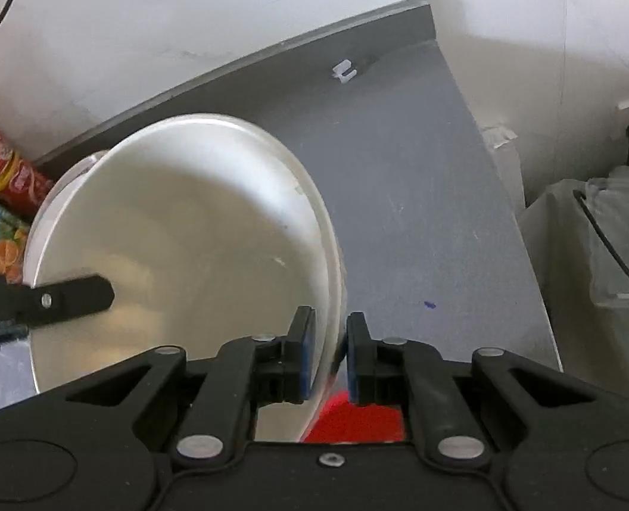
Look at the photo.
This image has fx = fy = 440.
Input: how far behind pixel (x=170, y=9), depth-wise, is pixel (x=609, y=287)?
(a) 1.9 inches (b) 1.0 inches (c) 3.8 inches
Output: c
Input: Which has more distance from the camera: pixel (x=495, y=172) or pixel (x=46, y=79)?
(a) pixel (x=495, y=172) (b) pixel (x=46, y=79)
Output: b
Input: i need the depth for pixel (x=188, y=317)
(a) 16.2 inches (b) 7.5 inches (c) 35.1 inches
Output: b
Input: What depth does the camera see pixel (x=607, y=352) at?
(a) 65.2 inches (b) 34.4 inches (c) 9.6 inches (d) 18.1 inches
Output: d
